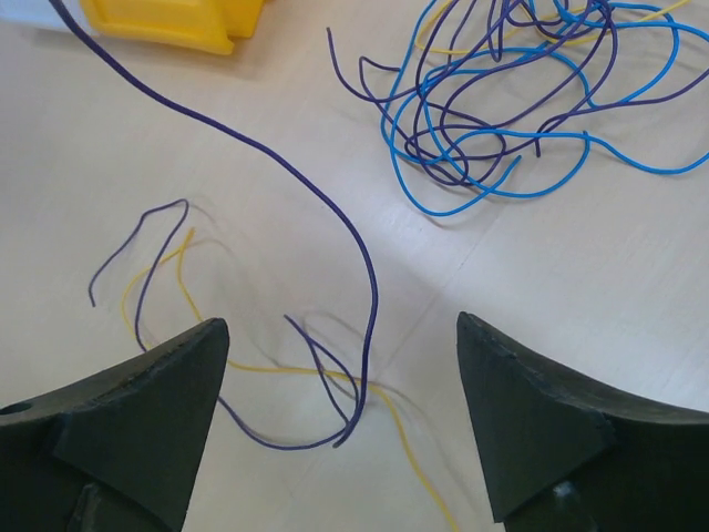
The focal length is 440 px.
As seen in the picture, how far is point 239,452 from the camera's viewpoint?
25.1 cm

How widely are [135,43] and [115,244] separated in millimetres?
155

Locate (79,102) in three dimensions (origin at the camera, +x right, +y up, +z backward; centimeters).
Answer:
(-21.8, 13.1, -34.0)

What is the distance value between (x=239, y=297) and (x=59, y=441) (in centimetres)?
20.3

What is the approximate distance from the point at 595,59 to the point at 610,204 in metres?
0.07

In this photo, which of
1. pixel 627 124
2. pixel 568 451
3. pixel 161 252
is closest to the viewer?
pixel 568 451

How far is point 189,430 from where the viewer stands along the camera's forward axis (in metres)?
0.11

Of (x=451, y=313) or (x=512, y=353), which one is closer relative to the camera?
(x=512, y=353)

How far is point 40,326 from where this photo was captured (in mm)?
320

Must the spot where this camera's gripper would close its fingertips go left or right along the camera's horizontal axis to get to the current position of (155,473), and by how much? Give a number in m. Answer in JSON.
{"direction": "left", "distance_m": 0.039}

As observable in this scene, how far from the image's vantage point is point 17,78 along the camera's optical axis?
0.37 meters

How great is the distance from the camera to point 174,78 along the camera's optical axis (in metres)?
0.31

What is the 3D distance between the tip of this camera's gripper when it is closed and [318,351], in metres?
0.10

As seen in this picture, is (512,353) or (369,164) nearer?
(512,353)

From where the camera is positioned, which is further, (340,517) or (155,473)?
(340,517)

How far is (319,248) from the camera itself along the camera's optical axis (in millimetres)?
251

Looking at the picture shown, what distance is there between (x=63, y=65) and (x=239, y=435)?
0.33 meters

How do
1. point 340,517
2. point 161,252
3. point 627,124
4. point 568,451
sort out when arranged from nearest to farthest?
1. point 568,451
2. point 627,124
3. point 340,517
4. point 161,252

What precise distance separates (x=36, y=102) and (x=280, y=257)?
0.28 m

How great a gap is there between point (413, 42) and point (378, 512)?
255 mm

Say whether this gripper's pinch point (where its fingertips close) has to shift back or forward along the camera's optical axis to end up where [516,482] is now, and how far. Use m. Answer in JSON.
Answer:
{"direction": "back", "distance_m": 0.055}

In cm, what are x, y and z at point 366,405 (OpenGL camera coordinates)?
(0.5, -7.2, -23.0)

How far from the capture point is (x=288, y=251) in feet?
0.85

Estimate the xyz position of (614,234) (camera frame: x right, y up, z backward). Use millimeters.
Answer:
(119, 16, -201)

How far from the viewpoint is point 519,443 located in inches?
3.61

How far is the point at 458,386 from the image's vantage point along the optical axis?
216mm

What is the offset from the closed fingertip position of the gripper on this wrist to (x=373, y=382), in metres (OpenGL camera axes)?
(0.014, -0.041, -0.081)
